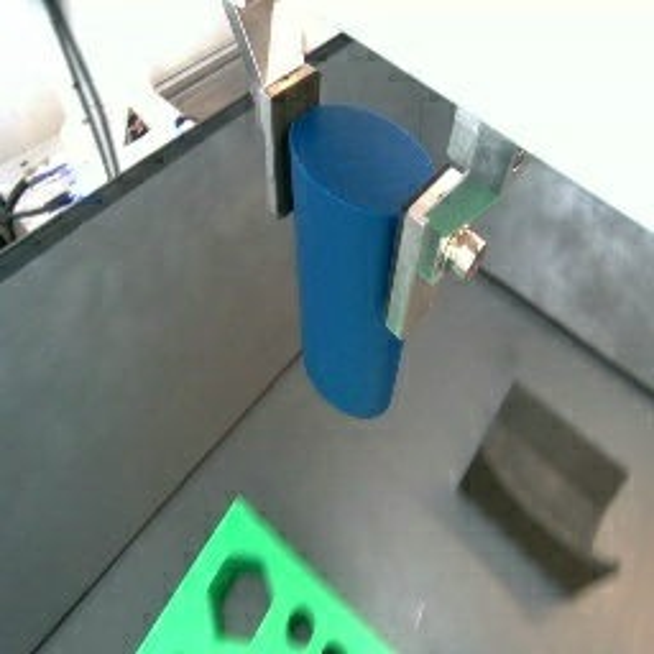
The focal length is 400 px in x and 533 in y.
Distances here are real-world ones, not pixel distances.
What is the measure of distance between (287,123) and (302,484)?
325 mm

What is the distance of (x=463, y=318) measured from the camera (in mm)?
518

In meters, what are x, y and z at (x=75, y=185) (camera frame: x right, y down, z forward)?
(-0.350, -0.156, 0.568)

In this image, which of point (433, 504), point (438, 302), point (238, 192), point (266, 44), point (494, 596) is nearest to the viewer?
point (266, 44)

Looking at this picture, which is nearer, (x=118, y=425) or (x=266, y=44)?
(x=266, y=44)

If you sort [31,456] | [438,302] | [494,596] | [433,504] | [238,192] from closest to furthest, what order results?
[31,456]
[494,596]
[433,504]
[238,192]
[438,302]

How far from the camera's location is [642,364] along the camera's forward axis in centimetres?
46.1

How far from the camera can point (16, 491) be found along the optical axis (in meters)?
0.333

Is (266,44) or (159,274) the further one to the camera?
(159,274)

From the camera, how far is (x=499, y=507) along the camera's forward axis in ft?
1.230

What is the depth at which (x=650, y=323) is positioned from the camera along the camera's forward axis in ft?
1.504

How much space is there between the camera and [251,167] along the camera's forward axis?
0.448 metres

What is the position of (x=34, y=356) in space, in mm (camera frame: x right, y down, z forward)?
(-244, 17, 339)

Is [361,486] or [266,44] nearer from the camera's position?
[266,44]

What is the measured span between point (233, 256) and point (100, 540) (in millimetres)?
244

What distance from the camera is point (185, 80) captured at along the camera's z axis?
31.95 inches

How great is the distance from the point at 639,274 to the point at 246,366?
18.26 inches

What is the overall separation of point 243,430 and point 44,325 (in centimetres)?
20.3

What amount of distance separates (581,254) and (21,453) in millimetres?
616

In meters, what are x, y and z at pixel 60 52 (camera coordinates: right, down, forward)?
(-0.295, -0.237, 0.451)

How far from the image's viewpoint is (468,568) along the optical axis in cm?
37.6

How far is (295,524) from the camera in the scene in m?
0.395

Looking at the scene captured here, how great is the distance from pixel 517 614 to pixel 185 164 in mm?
453
